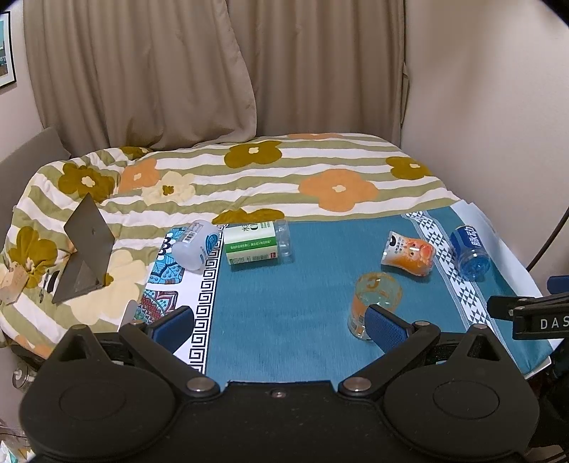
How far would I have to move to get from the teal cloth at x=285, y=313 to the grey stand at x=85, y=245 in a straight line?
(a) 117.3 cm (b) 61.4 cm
b
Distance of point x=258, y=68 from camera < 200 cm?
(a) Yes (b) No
a
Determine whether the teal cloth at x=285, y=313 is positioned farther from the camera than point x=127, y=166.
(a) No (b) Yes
a
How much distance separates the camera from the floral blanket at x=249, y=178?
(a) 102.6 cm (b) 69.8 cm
a
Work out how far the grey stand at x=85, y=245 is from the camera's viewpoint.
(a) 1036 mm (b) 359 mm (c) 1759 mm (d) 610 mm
d
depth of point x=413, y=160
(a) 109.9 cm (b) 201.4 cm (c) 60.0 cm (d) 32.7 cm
a
